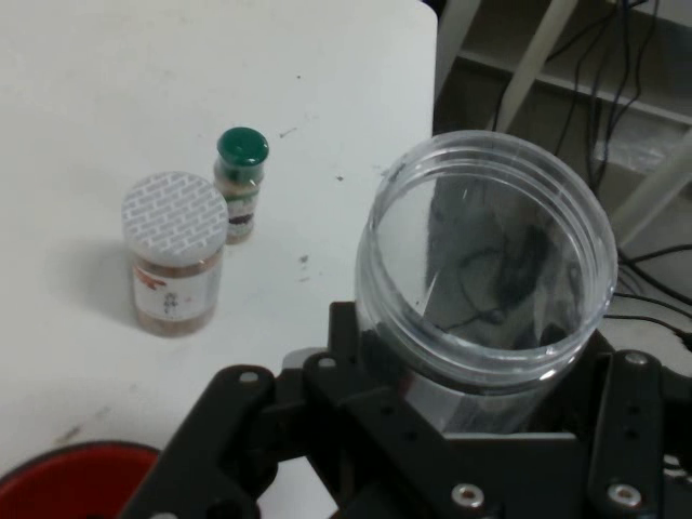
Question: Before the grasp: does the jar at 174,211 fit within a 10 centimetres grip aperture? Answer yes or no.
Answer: Yes

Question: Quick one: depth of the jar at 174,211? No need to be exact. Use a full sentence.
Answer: From where the picture was taken, the jar at 174,211 is about 41 centimetres away.

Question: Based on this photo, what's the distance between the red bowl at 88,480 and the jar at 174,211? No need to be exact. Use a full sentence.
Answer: A straight line from the red bowl at 88,480 to the jar at 174,211 would be 17 centimetres long.

